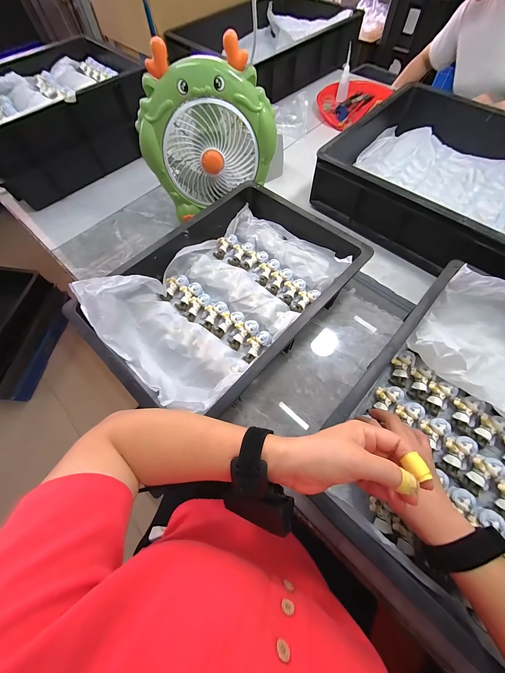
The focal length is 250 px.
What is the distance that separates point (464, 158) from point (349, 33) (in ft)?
2.117

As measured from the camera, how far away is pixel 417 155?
61.6 centimetres

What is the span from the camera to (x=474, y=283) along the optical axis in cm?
38.5

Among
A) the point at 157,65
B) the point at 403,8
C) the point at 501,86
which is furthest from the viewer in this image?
the point at 403,8

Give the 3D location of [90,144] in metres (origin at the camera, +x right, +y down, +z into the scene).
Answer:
(-0.385, -0.456, 0.585)

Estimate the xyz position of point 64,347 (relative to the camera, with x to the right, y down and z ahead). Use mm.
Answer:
(-1185, 68, 1550)

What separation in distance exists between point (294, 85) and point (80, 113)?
0.678m

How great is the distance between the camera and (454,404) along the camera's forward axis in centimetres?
38.2

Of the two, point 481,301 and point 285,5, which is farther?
point 285,5

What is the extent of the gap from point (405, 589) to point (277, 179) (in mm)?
793

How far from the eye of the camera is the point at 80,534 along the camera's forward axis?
0.620 ft

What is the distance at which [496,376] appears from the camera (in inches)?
14.84

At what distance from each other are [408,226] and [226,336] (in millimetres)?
427

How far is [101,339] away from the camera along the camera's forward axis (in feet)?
1.179

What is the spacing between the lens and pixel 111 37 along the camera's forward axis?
2.990ft

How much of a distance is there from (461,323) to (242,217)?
1.501 feet

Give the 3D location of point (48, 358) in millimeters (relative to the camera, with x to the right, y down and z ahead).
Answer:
(-1253, 134, 1510)

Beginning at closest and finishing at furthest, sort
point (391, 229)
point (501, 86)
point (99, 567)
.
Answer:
1. point (99, 567)
2. point (391, 229)
3. point (501, 86)

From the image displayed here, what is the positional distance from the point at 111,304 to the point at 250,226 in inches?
12.28

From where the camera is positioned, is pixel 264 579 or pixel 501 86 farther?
pixel 501 86

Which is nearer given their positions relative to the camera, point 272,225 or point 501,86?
point 272,225

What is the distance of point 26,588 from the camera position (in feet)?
0.508

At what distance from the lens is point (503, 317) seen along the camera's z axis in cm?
40.5
